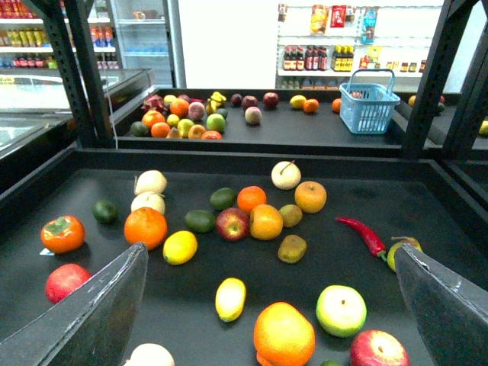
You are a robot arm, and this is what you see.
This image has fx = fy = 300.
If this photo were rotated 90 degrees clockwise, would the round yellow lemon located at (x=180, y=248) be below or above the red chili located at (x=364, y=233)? above
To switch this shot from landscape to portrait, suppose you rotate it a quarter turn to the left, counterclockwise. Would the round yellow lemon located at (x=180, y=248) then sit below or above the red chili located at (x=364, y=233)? below
